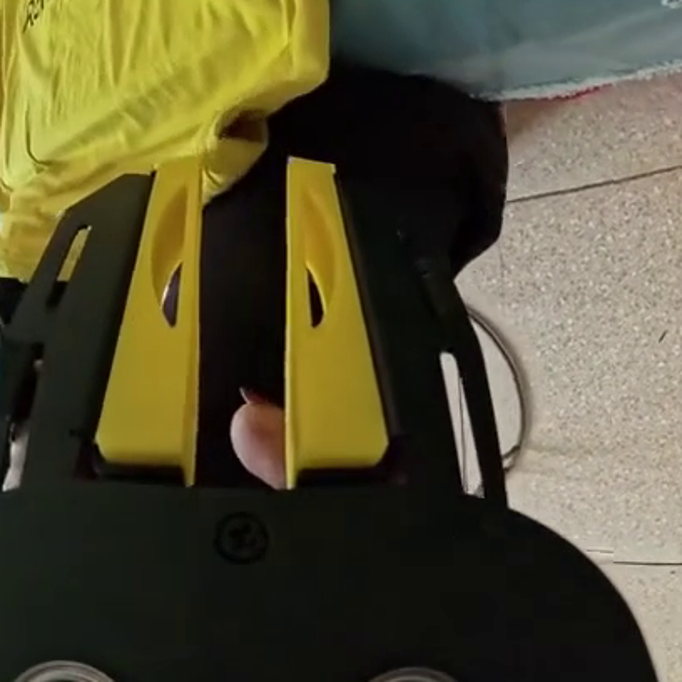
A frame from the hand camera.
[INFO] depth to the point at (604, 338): 61.9cm
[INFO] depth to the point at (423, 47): 20.2cm
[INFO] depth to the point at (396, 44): 19.9cm
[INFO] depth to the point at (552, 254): 62.7cm
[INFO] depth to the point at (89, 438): 6.3cm
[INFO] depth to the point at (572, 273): 61.9cm
